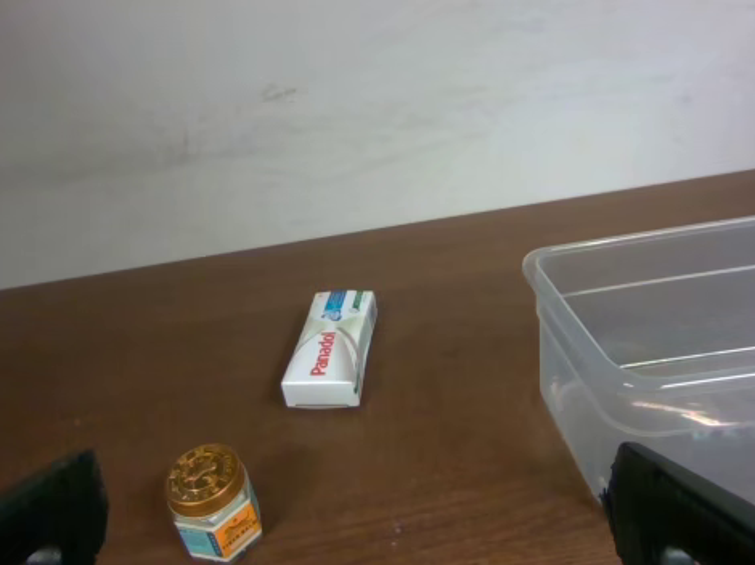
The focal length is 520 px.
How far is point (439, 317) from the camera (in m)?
0.445
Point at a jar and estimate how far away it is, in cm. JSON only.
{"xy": [211, 498], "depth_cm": 24.8}
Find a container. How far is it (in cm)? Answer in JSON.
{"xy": [707, 318], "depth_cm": 34.0}
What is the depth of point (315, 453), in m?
0.330
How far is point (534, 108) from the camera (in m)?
0.572
